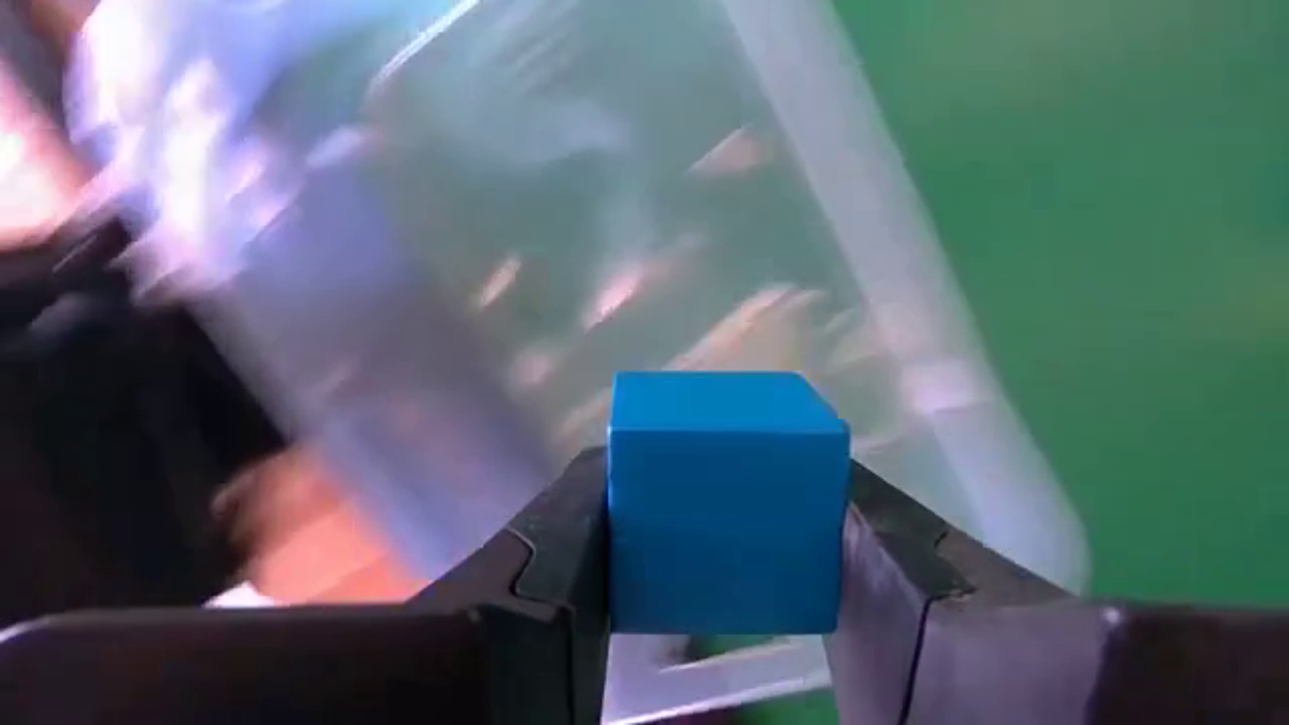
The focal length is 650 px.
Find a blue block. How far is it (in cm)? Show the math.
Position in the image: (728, 440)
Opposite edges: (609, 503), (844, 503)
Size in the image = 844 − 609 = 235 px
Physical size ≈ 3.0 cm
Distance from the camera = focal length × physical size / size in the image = 650 × 3.0 / 235 = 8.3 cm
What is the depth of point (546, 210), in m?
0.206
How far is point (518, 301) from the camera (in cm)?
22.0
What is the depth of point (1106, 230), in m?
0.170
